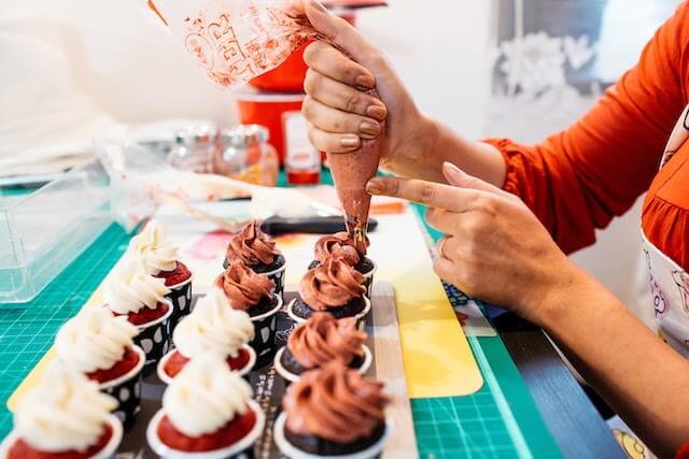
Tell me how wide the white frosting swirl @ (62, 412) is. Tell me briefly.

Best guess: 4.7 centimeters.

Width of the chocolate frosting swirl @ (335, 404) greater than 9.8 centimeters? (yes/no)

no

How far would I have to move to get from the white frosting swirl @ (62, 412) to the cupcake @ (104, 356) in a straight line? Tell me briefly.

Somewhere around 5.6 centimeters.

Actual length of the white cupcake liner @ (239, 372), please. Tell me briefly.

Probably 5.2 centimeters.

